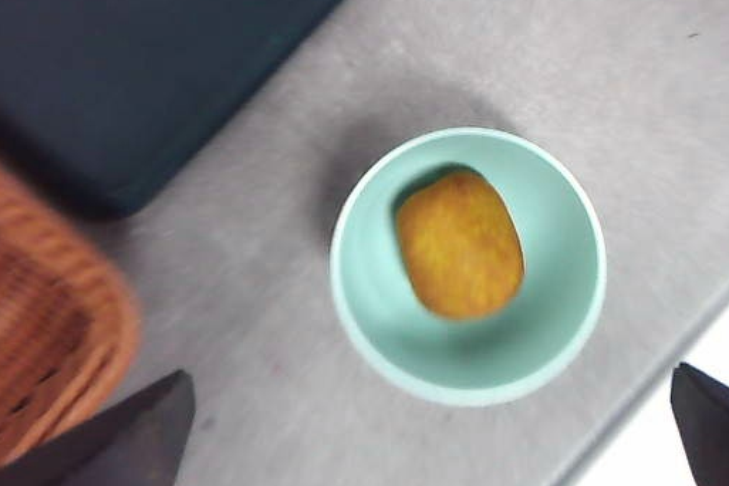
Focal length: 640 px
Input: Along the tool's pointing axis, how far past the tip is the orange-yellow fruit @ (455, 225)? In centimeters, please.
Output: I'd say 16.9 cm.
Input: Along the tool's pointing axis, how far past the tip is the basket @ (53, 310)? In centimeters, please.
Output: I'd say 17.6 cm.
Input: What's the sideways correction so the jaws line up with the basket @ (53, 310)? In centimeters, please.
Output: Roughly 18.6 cm to the left for the basket @ (53, 310).
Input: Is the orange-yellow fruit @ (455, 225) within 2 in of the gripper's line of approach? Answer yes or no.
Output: Yes.
